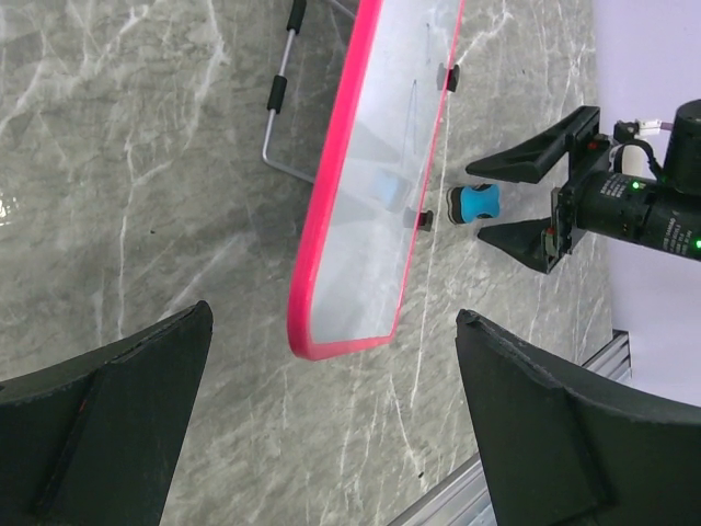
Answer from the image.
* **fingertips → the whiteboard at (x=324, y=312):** 4 millimetres
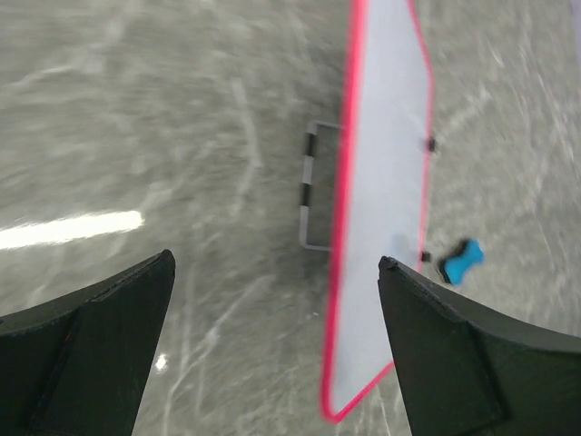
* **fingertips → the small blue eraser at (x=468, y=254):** 424 millimetres
